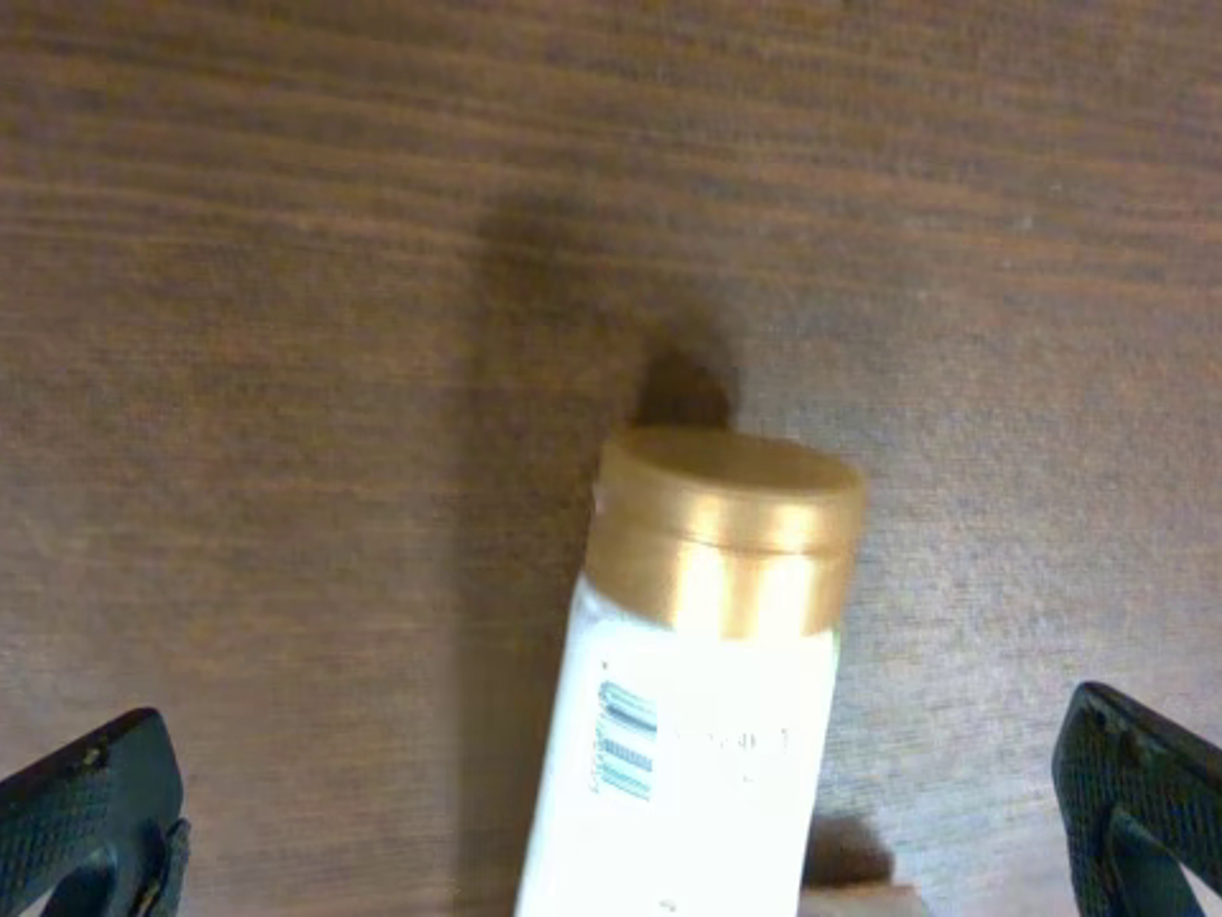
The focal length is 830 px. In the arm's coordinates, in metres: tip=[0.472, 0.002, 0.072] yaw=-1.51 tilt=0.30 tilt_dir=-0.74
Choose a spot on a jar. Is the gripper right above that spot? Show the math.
Jar: at (701, 658)
Where the gripper would land: (510, 529)
Gap right in the picture: about 0.026 m
Gap up in the picture: about -0.010 m
Picture right, in the arm's axes = (cos(yaw), sin(yaw)) = (cos(-1.51), sin(-1.51)) = (0.061, -0.998)
Picture up, in the arm's axes = (-sin(yaw), cos(yaw)) = (0.998, 0.061)
Move = gap right * picture right + gap up * picture up = 0.026 * (0.061, -0.998) + (-0.010) * (0.998, 0.061) = (-0.008, -0.027) m
Goal = tip + move = (0.472, 0.002) + (-0.008, -0.027) = (0.464, -0.025) m
Length of the move = sqrt((-0.008)^2 + (-0.027)^2) = 0.028 m
Lined up (within 0.02 m)? 0.028 >= 0.02, so no
